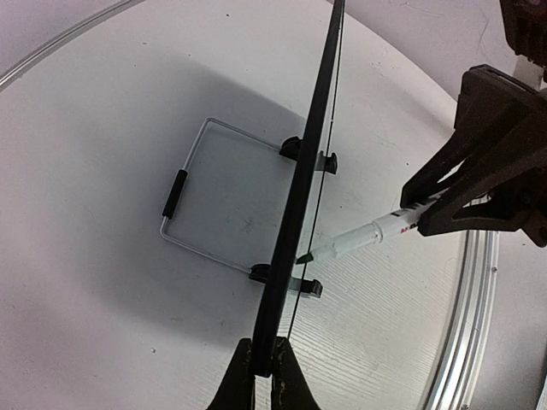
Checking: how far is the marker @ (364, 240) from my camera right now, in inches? 4.3 inches
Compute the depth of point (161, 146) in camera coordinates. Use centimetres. 30.9 centimetres
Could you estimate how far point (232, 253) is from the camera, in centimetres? 28.8 centimetres
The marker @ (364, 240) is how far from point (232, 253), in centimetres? 19.7 centimetres
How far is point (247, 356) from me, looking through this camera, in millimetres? 77 millimetres
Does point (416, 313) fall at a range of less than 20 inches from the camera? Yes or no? yes
